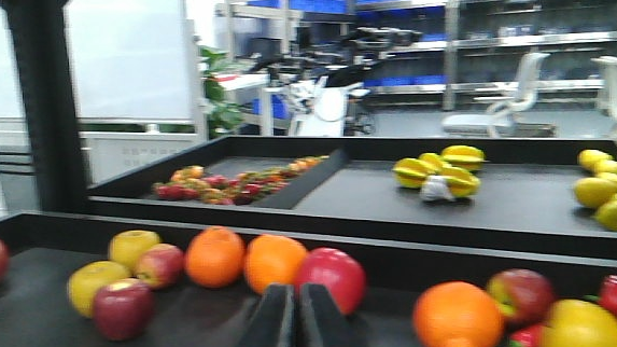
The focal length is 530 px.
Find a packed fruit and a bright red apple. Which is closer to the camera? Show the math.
Packed fruit: at (191, 182), depth ~ 125.5 cm
Bright red apple: at (330, 266), depth ~ 68.3 cm
Comparison: 68.3 < 125.5
Answer: bright red apple
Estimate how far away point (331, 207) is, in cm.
115.8
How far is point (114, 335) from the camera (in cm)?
67.6
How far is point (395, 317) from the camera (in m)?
0.710
